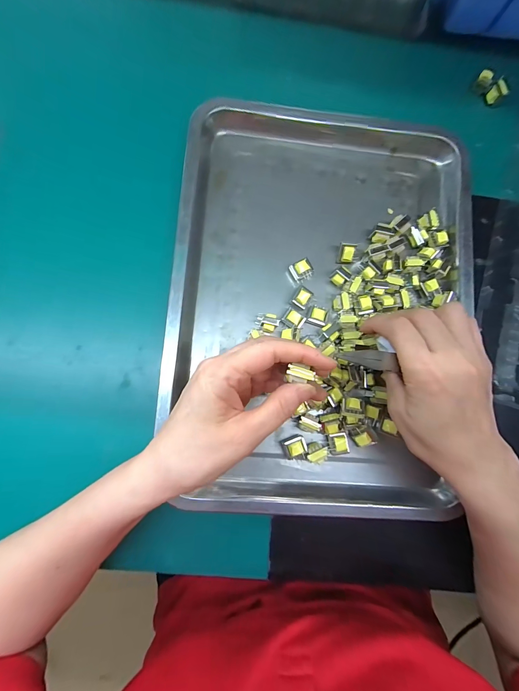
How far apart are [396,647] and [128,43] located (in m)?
0.663

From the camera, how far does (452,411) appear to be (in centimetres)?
19.3

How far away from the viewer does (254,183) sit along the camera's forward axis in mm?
305

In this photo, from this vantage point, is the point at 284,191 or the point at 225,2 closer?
the point at 284,191

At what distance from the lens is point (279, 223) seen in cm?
30.4

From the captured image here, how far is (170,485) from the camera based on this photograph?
17.2 cm

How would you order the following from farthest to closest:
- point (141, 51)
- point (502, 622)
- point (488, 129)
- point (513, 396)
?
point (141, 51) > point (488, 129) > point (513, 396) > point (502, 622)

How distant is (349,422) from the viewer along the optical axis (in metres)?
0.266

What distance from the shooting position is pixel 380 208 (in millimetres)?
311

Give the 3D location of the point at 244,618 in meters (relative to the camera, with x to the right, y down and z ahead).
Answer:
(-0.015, 0.265, 0.284)

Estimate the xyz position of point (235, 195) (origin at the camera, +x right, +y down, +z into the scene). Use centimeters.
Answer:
(-2.5, -15.5, 30.1)

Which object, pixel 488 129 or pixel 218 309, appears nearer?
pixel 218 309

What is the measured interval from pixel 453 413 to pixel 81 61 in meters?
0.529

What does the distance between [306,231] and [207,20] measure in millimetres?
312

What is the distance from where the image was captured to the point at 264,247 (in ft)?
0.988

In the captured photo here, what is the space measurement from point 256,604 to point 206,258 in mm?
353

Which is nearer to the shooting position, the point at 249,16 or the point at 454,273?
the point at 454,273

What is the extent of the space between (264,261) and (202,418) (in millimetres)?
184

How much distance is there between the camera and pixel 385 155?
0.318 meters

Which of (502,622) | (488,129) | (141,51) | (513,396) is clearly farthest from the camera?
(141,51)

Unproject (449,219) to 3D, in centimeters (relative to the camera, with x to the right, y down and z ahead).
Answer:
(19.8, -13.1, 30.4)

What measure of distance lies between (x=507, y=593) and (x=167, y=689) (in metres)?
0.262

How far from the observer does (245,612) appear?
290 mm
